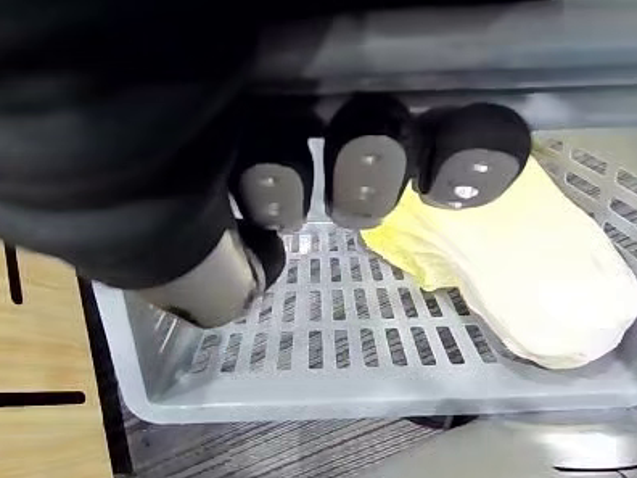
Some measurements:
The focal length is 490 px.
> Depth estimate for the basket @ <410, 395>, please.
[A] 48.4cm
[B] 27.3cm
B
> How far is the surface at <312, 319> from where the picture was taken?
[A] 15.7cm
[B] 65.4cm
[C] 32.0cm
C
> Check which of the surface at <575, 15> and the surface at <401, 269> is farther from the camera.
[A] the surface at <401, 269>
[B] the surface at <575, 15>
A
